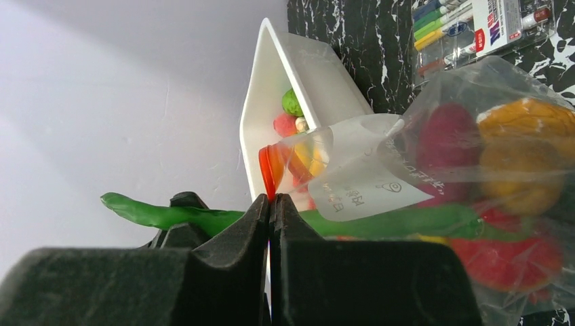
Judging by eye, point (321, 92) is 43.5 centimeters from the camera.
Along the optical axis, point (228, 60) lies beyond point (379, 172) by 61.5 centimeters.
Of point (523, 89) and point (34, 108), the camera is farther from point (34, 108).
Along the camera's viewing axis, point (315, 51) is 53.0 centimeters out.
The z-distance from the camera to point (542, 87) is 25.7 centimeters.
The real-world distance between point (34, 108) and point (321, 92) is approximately 63.4 centimeters.
